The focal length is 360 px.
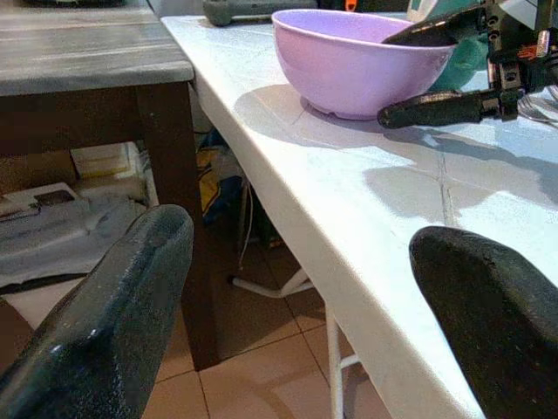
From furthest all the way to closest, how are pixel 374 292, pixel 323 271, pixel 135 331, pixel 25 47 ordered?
pixel 25 47 > pixel 323 271 > pixel 374 292 > pixel 135 331

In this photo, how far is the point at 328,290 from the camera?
0.186 m

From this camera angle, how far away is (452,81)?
0.321 m

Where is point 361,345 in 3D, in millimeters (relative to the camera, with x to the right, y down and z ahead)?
(36, 63, 163)

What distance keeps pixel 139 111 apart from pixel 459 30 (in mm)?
333

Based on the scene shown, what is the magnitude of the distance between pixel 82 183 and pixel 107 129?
1.867 ft

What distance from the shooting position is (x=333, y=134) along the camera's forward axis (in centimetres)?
26.6

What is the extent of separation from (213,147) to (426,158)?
646 mm

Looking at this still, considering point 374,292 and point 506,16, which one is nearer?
point 374,292

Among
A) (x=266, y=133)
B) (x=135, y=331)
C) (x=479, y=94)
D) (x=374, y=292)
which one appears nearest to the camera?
(x=135, y=331)

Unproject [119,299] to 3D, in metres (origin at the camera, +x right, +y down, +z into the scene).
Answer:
(-0.028, 0.015, 0.060)

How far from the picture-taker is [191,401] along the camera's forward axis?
78.4 cm

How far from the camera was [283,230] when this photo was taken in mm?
229

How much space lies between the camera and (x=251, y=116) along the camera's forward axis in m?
0.290

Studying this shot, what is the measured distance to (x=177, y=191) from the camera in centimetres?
49.5

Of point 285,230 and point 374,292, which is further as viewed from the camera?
point 285,230

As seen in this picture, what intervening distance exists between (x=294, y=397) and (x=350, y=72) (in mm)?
768

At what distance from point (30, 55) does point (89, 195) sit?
54.7 centimetres

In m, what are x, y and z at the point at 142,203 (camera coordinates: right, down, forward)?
(-0.368, -0.014, 0.925)

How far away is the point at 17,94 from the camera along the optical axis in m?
0.340

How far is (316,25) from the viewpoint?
1.053 ft

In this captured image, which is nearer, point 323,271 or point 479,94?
point 323,271

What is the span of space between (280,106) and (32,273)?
68.9cm
